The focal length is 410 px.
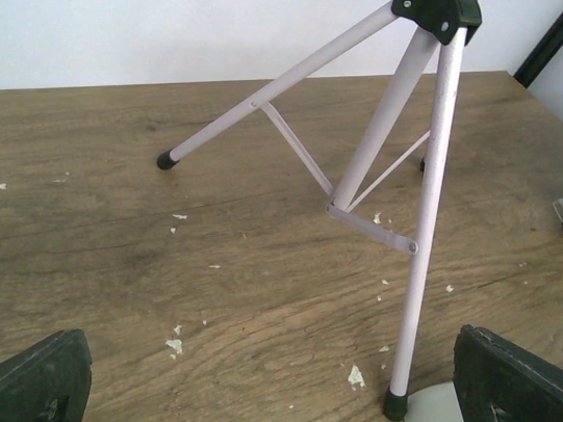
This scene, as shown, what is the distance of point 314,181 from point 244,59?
0.736 feet

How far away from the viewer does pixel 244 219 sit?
0.45m

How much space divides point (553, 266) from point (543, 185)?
15.9cm

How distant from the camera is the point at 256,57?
0.60 metres

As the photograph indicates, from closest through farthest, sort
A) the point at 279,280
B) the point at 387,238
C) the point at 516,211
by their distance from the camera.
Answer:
the point at 387,238 < the point at 279,280 < the point at 516,211

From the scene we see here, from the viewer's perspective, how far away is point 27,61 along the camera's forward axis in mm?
481

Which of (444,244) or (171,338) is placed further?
(444,244)

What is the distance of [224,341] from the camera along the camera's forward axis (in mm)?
364

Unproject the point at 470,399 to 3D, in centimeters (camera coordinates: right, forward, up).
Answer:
(4.1, 8.9, -4.1)

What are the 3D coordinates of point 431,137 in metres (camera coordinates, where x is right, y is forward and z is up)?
(0.104, 0.285, 0.051)

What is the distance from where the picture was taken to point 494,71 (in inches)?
32.59

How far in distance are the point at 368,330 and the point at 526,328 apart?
0.18m

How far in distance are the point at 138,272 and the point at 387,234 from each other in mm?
231

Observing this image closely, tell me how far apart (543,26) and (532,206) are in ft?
1.39

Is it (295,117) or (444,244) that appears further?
(295,117)

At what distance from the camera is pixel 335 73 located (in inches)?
26.81

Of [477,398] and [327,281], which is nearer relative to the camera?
[477,398]

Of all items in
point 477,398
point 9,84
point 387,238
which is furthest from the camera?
point 9,84

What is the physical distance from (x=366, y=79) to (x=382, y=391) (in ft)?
1.68

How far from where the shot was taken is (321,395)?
35.4 cm

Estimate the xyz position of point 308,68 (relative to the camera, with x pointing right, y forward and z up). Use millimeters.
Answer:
(22, 327, 115)

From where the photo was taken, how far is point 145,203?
0.44m

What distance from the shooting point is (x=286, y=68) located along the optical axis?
635 mm
